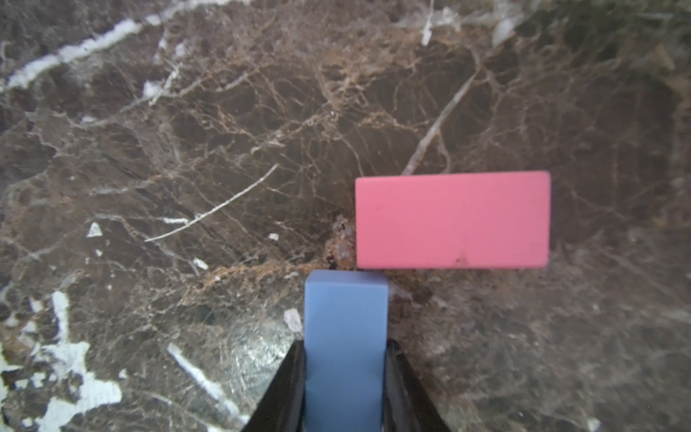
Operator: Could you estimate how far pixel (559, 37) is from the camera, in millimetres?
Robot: ~85 mm
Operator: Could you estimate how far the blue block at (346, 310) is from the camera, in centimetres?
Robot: ~8.3 cm
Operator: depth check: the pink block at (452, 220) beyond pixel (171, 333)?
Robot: no
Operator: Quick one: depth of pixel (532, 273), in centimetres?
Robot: ~9.1 cm
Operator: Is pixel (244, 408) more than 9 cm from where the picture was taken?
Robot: yes
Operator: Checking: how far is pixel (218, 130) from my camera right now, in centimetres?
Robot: ~9.9 cm
